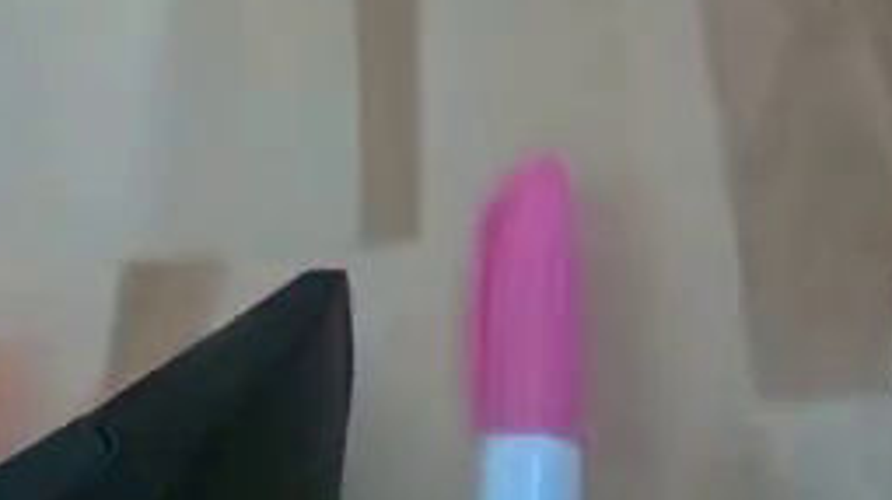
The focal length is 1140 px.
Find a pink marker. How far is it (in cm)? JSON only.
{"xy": [522, 298], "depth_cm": 14.4}
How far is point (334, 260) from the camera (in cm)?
15.9
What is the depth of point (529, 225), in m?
0.150
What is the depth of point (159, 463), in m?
0.068
